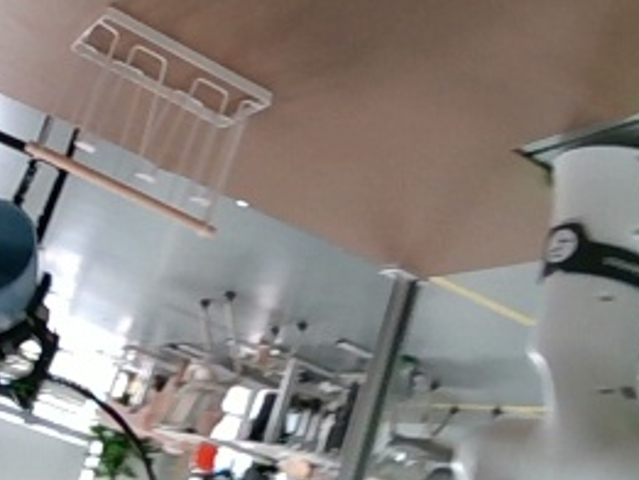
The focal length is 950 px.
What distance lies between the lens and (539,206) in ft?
4.08

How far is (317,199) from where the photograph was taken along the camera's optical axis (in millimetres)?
1462

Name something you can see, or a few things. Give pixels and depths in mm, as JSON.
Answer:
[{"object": "rack", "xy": [165, 106], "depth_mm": 1256}]

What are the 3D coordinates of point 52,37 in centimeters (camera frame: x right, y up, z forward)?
(-34.0, 25.7, 116.8)

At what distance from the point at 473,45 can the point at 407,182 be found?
390 mm

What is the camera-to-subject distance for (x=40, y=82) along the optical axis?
1.33 meters

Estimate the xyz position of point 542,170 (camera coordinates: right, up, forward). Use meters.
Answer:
(0.255, 0.082, 1.138)

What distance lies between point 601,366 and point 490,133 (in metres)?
0.30

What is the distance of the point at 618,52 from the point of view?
0.86 meters

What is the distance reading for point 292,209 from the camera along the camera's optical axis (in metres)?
1.55

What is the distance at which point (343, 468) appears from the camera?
167.9 cm

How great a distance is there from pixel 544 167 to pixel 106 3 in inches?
21.14

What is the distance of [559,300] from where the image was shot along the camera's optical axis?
97.7 centimetres

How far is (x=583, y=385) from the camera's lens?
0.91 metres
